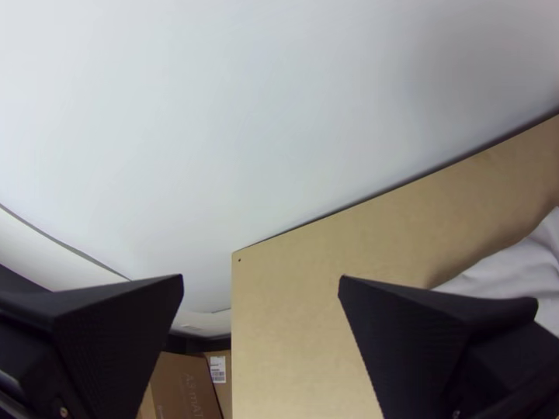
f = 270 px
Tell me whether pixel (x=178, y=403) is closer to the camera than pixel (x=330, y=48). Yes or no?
no

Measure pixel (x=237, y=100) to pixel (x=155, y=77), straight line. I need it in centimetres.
I get 11.8 centimeters.

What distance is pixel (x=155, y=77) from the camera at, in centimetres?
That's 29.4 centimeters.

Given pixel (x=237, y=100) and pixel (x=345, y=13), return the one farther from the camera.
My answer is pixel (x=237, y=100).

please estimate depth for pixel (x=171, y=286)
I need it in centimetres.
9.1 centimeters from the camera.

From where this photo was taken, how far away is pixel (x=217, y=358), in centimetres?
Roughly 123.2 centimeters.

